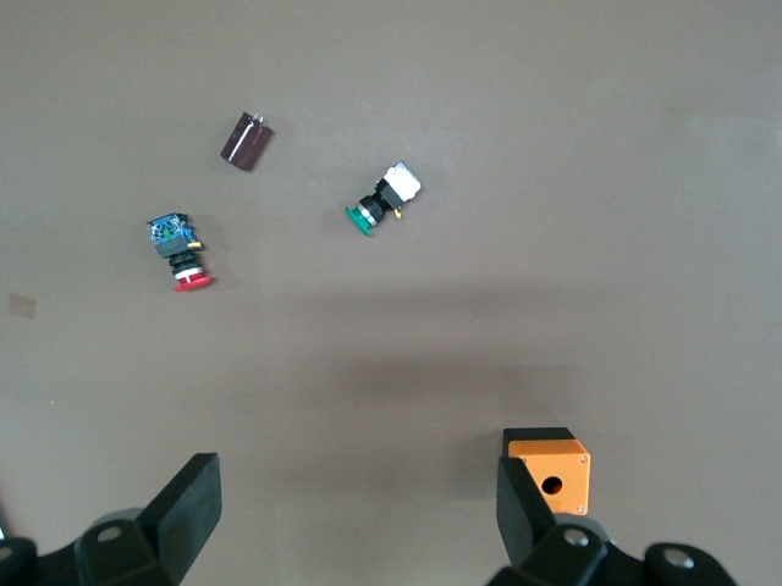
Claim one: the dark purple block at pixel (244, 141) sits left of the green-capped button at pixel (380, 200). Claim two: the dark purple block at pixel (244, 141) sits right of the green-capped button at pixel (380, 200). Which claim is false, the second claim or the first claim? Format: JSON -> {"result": "the second claim"}
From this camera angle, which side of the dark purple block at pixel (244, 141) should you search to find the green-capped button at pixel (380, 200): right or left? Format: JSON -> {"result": "right"}
